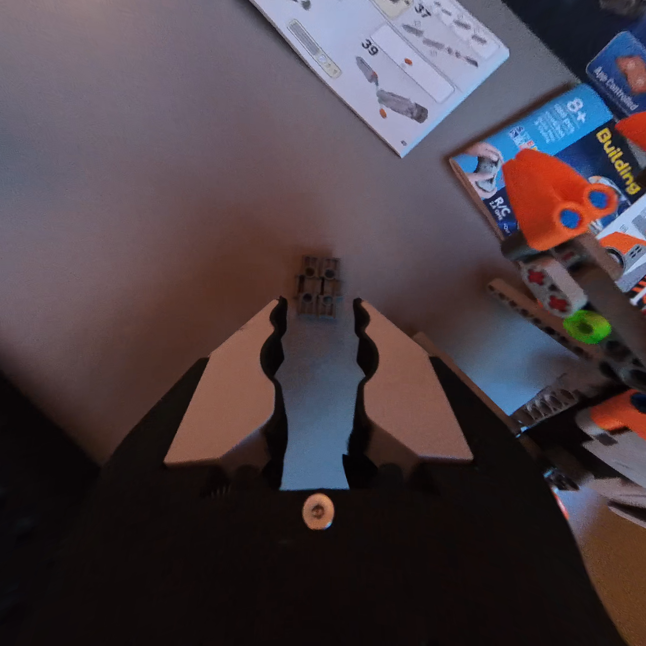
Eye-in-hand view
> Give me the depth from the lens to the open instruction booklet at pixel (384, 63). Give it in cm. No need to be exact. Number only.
19
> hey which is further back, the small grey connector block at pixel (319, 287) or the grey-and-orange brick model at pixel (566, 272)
small grey connector block
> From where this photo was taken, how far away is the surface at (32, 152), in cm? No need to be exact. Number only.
17
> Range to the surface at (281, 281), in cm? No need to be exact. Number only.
17
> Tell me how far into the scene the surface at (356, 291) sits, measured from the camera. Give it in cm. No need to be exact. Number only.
17
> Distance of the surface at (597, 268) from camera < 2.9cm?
no
